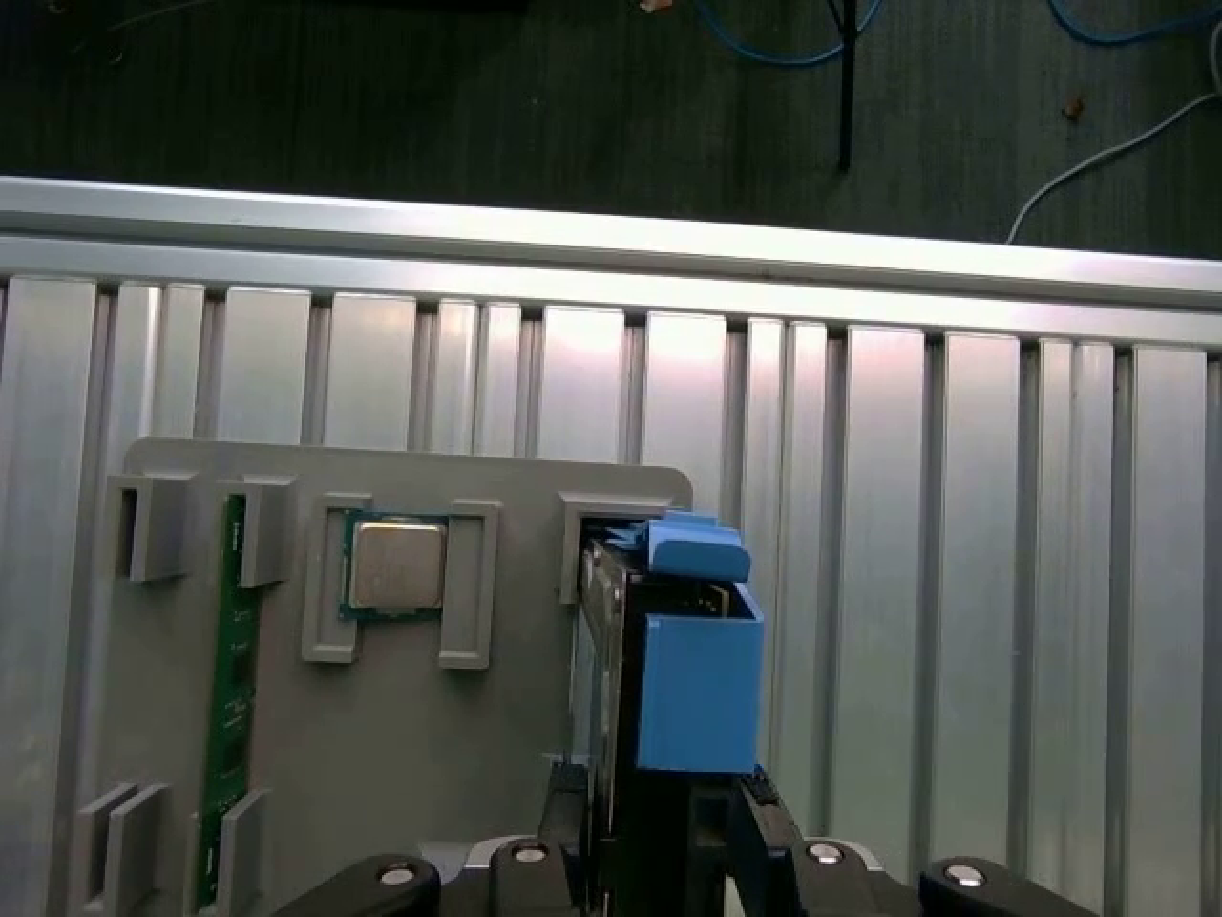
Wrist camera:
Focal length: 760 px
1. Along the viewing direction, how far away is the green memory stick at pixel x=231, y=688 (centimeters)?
Approximately 24.8 centimeters
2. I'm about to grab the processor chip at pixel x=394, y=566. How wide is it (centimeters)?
Approximately 3.2 centimeters
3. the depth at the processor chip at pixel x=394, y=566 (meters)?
Approximately 0.259 meters
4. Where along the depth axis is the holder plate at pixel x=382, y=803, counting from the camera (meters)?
Approximately 0.265 meters
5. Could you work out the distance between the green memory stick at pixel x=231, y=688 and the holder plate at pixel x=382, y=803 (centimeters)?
Approximately 6.6 centimeters
